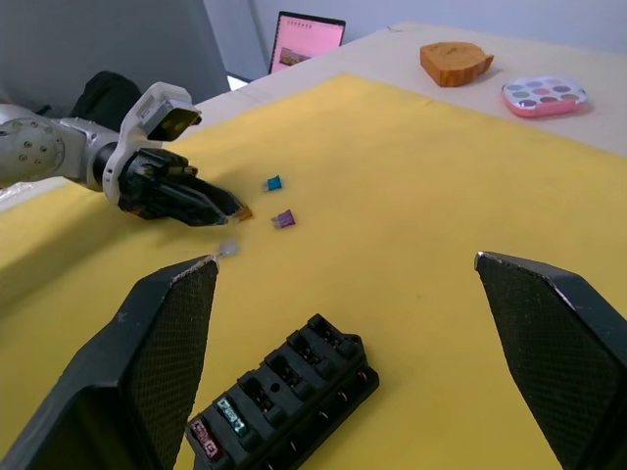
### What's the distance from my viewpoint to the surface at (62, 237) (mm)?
379

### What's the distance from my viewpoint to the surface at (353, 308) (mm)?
258

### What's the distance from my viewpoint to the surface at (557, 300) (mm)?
70

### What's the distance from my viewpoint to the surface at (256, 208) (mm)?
369

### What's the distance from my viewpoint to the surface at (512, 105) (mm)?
464

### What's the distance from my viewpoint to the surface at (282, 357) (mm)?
209

